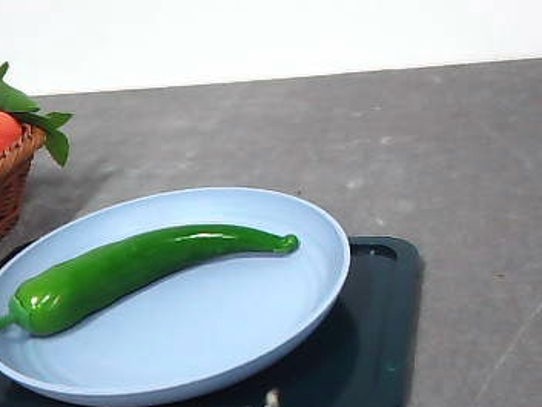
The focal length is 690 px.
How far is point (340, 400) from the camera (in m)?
0.30
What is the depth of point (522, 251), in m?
0.39
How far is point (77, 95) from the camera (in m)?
0.77
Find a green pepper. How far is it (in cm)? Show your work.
Pixel: (85, 283)
Edges: (124, 238), (141, 287)
Size in pixels = √((141 − 124)² + (287 − 238)²) = 52 px
True size ≈ 3.0 cm
Depth = focal length × true size ÷ size in pixels = 690 × 3.0 ÷ 52 = 39.8 cm
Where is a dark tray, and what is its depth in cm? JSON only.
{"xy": [344, 383], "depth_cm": 31.4}
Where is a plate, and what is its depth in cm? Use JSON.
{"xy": [218, 321], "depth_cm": 36.5}
